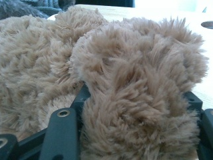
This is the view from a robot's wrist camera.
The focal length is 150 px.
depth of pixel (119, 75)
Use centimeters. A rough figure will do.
It's roughly 7 cm from the lens.
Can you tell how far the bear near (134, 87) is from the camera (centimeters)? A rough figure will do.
7 cm from the camera.
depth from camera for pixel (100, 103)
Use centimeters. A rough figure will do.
It's about 7 cm away.
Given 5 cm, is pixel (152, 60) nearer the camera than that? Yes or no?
No
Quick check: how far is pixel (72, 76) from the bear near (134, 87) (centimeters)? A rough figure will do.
Looks like 5 cm.
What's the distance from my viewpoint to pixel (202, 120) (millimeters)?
I'd say 66 mm.
